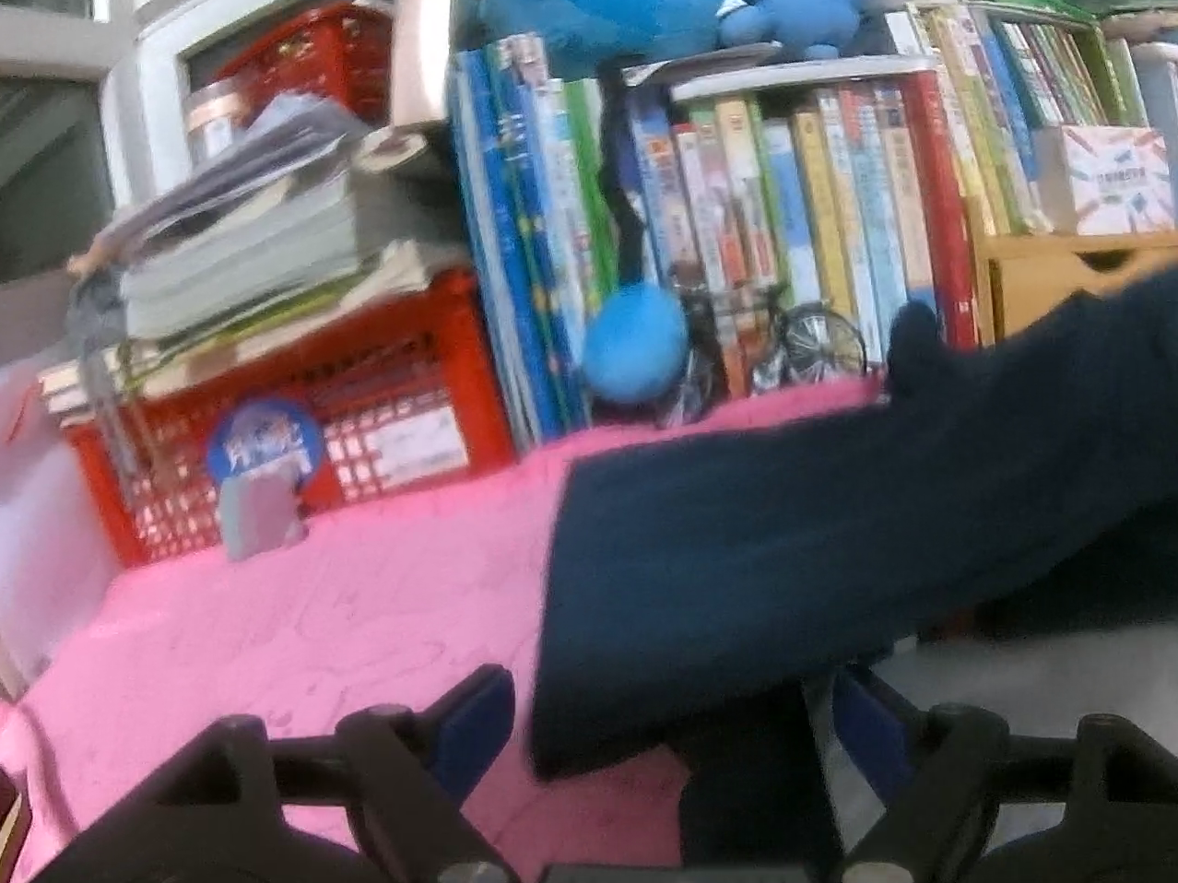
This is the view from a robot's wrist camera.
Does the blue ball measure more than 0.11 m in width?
No.

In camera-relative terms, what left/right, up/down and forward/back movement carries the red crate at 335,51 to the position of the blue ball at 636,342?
Right: 0.209 m, down: 0.212 m, forward: 0.063 m.

